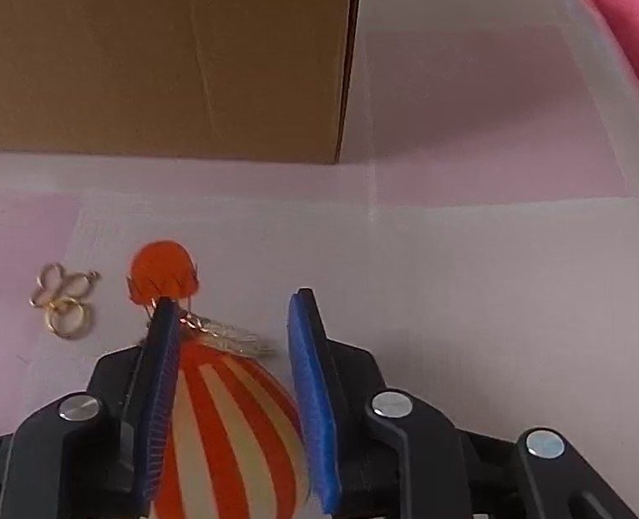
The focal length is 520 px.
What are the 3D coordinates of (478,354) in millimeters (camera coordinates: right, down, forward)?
(45, 27, 139)

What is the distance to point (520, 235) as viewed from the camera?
0.159 meters

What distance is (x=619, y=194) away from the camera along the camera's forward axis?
16.8 cm

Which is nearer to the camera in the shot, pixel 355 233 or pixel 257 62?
pixel 257 62

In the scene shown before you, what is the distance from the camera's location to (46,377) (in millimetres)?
128

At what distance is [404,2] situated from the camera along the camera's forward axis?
0.218 metres

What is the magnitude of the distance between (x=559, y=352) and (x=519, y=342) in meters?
0.014

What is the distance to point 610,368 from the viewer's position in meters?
0.136

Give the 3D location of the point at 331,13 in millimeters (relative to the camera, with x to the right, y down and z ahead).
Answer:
(4, -59, 115)

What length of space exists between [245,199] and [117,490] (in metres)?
0.112

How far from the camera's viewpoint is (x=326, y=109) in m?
0.146

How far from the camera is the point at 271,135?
15.6cm

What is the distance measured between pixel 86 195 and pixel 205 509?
10.8 cm

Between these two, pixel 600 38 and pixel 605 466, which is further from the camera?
pixel 600 38

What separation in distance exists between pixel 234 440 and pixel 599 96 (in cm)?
19.4

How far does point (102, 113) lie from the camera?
0.147 meters

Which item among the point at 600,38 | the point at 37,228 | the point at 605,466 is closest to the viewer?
the point at 605,466

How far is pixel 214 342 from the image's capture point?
0.451 feet

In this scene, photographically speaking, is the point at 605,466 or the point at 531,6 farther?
the point at 531,6

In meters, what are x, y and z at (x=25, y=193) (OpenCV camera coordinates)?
(-0.102, -0.021, 0.157)

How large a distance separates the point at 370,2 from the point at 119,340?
184mm

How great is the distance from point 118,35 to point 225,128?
0.046m

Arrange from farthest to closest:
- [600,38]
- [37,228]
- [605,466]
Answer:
[600,38] → [37,228] → [605,466]
